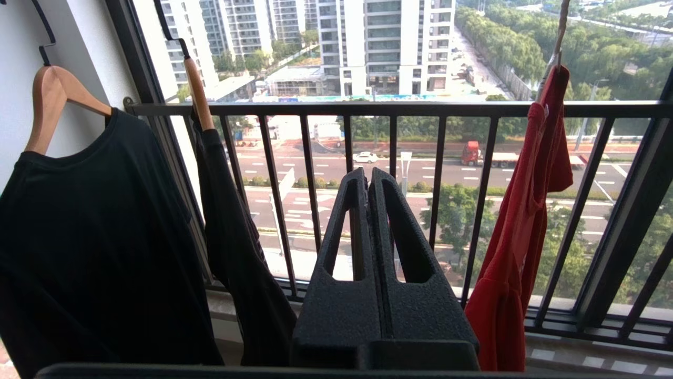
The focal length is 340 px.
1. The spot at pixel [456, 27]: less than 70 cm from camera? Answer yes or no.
No
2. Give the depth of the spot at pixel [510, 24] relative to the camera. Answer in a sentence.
The depth of the spot at pixel [510, 24] is 94.4 cm.
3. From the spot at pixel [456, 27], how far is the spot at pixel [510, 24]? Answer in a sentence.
The actual distance between the spot at pixel [456, 27] and the spot at pixel [510, 24] is close to 14.3 cm.
